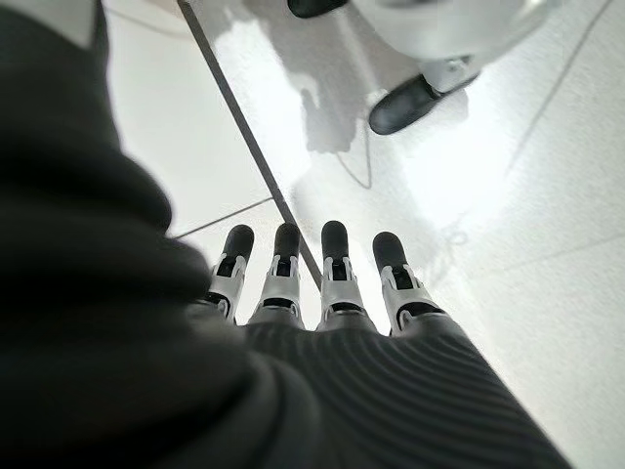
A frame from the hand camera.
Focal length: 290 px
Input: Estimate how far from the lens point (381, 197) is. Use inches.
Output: I'd say 22 in.
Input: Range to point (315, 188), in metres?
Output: About 0.60 m from the camera.
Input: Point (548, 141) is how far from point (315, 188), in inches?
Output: I get 15 in.
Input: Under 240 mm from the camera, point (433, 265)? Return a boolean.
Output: false
